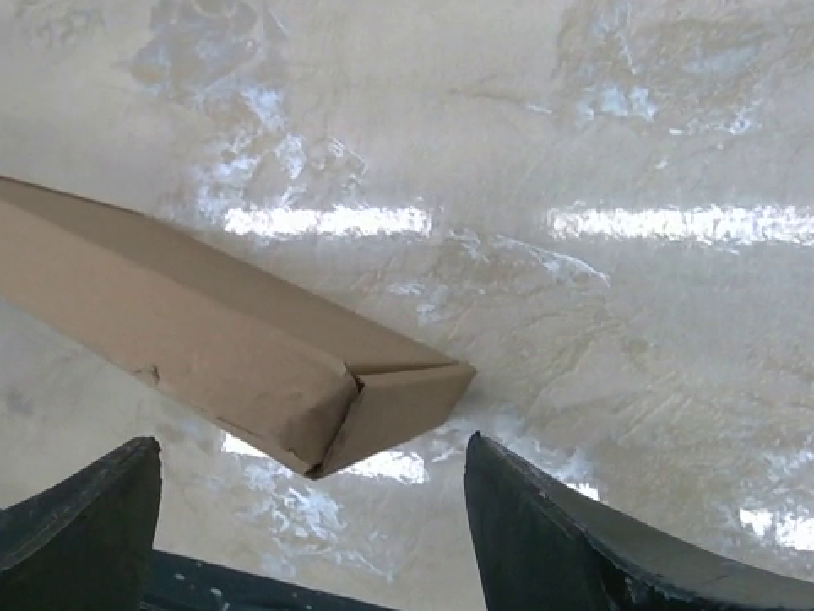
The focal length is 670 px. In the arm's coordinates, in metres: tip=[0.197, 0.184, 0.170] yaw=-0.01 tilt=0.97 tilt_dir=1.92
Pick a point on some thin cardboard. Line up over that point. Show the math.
Thin cardboard: pixel (299, 377)
Where the gripper would land: (480, 414)
Error right in the image ≈ -0.015 m
Error up in the image ≈ 0.017 m
Image right, in the arm's axes = (cos(yaw), sin(yaw)) = (cos(-0.01), sin(-0.01)) = (1.000, -0.010)
Image up, in the arm's axes = (-sin(yaw), cos(yaw)) = (0.010, 1.000)
Move = error right * image right + error up * image up = -0.015 * (1.000, -0.010) + 0.017 * (0.010, 1.000) = (-0.015, 0.017) m
Goal = tip + move = (0.197, 0.184) + (-0.015, 0.017) = (0.182, 0.201) m
Distance to move = sqrt((-0.015)^2 + 0.017^2) = 0.023 m
Lined up before moving (within 0.02 m)? 0.023 >= 0.02, so no
